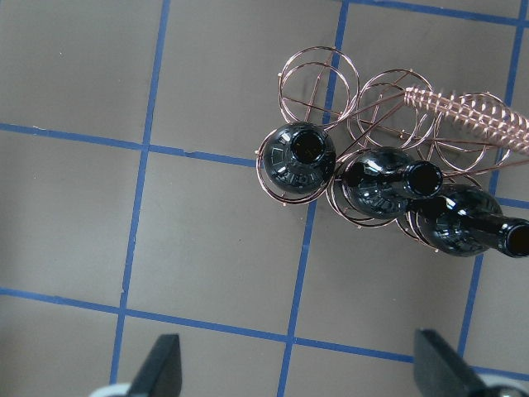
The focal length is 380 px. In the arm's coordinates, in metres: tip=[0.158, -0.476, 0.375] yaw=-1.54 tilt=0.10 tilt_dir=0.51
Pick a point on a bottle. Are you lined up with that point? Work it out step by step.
Bottle: pixel (298, 152)
Where the gripper would land: (289, 240)
Error right in the image ≈ 0.007 m
Error up in the image ≈ 0.092 m
Image right, in the arm's axes = (cos(yaw), sin(yaw)) = (cos(-1.54), sin(-1.54)) = (0.031, -1.000)
Image up, in the arm's axes = (-sin(yaw), cos(yaw)) = (1.000, 0.031)
Move = error right × image right + error up × image up = 0.007 × (0.031, -1.000) + 0.092 × (1.000, 0.031) = (0.092, -0.004) m
New position = tip + move = (0.158, -0.476) + (0.092, -0.004) = (0.250, -0.480) m
Distance to move = √(0.092² + (-0.004)²) = 0.092 m
Lined up (within 0.02 m)? 0.092 ≥ 0.02, so no
